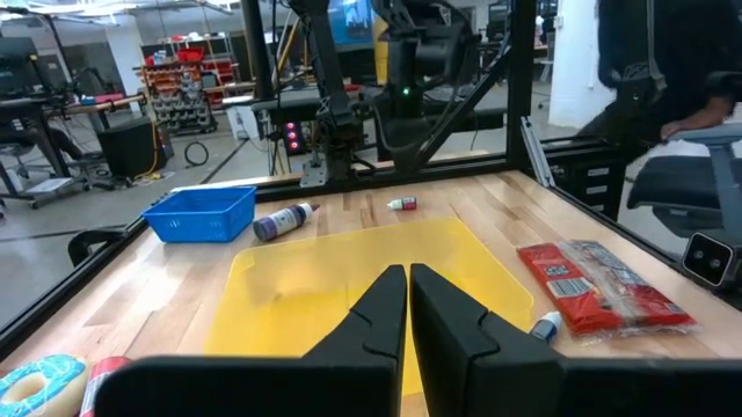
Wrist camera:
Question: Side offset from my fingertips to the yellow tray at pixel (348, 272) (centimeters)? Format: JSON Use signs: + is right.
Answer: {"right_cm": -4.4}

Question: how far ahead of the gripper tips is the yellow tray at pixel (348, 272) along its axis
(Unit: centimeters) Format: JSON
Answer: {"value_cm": 32.3}

